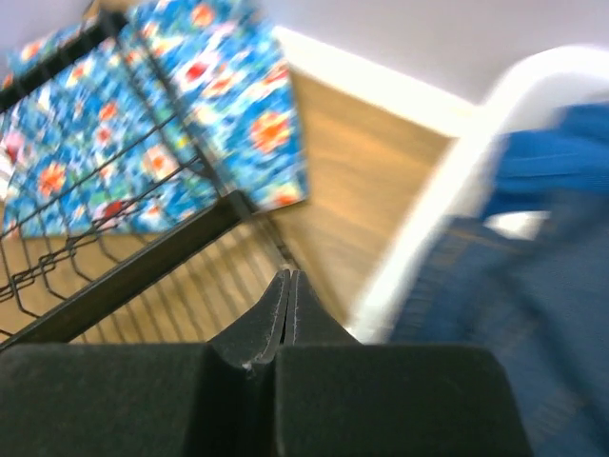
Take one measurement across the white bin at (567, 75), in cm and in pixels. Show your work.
Real size: about 23.5 cm
Edges: (354, 305), (590, 47)
Size in the image = sqrt((590 - 354)^2 + (305 - 47)^2) = 350 px
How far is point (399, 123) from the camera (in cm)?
34.6
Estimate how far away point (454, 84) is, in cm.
32.4
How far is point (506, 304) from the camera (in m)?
0.19
